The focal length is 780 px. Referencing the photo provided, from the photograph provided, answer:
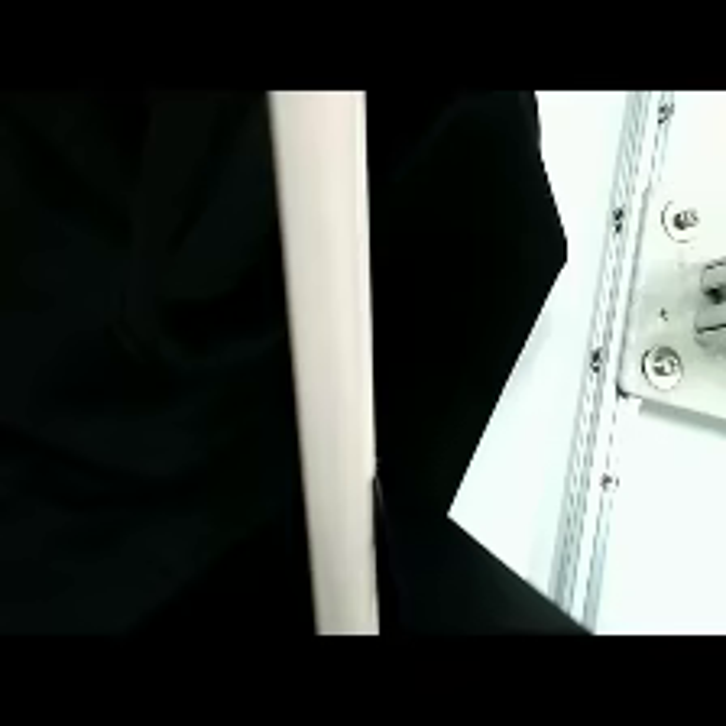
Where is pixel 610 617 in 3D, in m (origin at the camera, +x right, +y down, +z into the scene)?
(0.119, 0.106, 0.341)

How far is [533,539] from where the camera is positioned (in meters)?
0.340

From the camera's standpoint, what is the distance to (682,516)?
357 millimetres

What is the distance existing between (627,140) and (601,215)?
1.60 inches

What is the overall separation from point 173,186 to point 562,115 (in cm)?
19.2

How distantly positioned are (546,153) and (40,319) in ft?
0.769

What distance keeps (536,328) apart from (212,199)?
15.6cm

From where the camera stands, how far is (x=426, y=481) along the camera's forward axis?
29.0 centimetres

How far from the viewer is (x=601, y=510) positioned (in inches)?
13.58

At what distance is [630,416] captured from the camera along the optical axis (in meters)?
0.347

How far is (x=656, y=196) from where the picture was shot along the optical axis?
14.28 inches

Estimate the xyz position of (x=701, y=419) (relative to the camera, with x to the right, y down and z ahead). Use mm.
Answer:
(169, 21, 363)

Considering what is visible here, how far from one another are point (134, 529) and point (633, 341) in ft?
0.744

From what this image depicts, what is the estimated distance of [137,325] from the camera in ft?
0.914

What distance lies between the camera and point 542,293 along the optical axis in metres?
0.308

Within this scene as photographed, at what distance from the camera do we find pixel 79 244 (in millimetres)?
280

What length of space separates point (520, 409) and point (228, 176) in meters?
0.160

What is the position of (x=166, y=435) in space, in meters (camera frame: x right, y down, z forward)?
(-0.062, 0.022, 0.282)
